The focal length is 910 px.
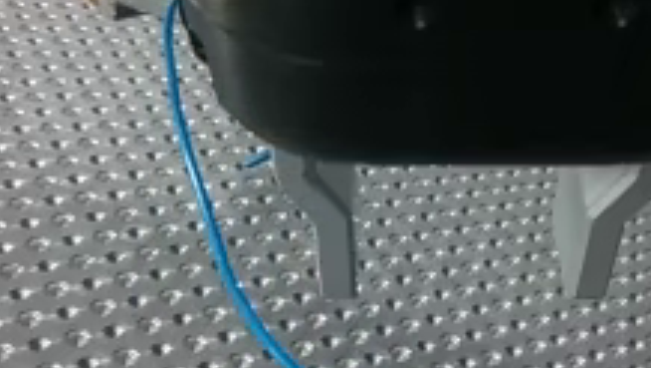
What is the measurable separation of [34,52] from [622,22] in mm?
484

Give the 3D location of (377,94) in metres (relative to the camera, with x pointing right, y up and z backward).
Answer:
(0.005, 0.009, -0.089)

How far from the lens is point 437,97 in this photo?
0.089 metres

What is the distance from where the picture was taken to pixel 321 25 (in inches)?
3.31

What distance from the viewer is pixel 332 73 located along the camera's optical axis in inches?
3.47

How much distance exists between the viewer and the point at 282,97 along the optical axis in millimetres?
92

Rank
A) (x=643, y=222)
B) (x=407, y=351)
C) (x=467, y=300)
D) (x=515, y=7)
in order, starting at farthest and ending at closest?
(x=643, y=222), (x=467, y=300), (x=407, y=351), (x=515, y=7)

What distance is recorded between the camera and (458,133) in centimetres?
9.2

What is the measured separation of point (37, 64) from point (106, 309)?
0.623 feet

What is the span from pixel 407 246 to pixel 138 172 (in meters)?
0.140

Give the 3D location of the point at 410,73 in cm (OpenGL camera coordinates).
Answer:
(0.8, 1.1, -8.7)

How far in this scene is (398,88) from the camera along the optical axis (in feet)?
0.291

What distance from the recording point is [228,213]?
1.471ft

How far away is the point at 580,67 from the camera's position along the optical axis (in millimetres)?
86

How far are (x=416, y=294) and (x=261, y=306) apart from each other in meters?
0.079

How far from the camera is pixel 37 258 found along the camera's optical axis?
15.41 inches

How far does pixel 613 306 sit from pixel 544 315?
0.154ft

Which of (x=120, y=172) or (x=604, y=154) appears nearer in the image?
(x=604, y=154)

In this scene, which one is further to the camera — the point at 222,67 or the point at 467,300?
the point at 467,300

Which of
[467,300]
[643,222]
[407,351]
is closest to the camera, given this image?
[407,351]

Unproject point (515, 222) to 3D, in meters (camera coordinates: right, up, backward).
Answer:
(0.107, -0.022, -0.507)

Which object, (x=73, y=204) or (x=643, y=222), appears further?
(x=643, y=222)
